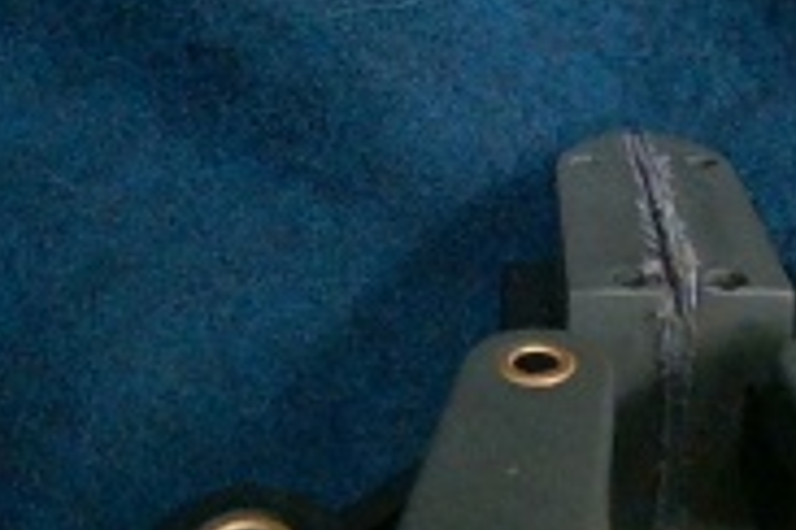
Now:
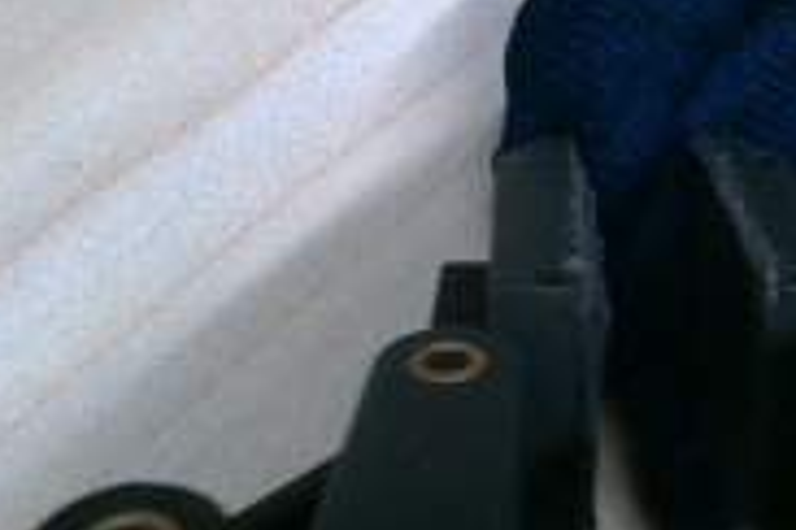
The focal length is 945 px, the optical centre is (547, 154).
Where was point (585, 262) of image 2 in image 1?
on the gripper
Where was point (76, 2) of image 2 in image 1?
out of view
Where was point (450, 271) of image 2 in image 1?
on the gripper
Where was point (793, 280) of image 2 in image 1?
on the gripper
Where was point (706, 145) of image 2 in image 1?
on the gripper
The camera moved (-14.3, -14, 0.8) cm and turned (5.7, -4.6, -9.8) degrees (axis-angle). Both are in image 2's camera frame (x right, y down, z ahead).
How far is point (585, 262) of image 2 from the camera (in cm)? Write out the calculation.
Same point in image 1: it moves with the camera, so can't triangulate
Estimated depth ≈ 7.7 cm
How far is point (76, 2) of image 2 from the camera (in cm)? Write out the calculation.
Same point in image 1: out of view, so can't triangulate
Estimated depth ≈ 11.4 cm
